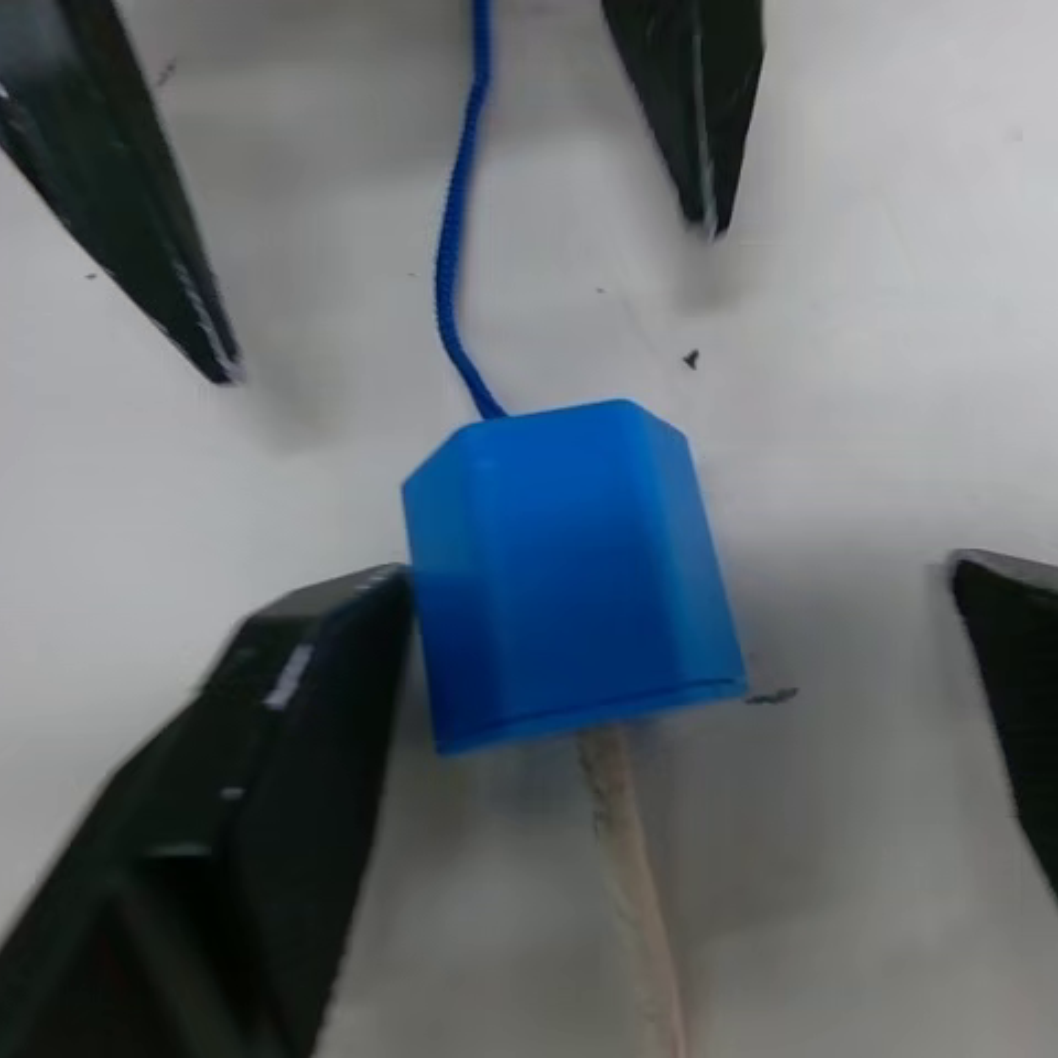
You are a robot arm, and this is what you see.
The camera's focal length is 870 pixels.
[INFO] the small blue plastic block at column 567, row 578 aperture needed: 3.2 centimetres.
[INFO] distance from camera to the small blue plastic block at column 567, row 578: 8.2 centimetres.
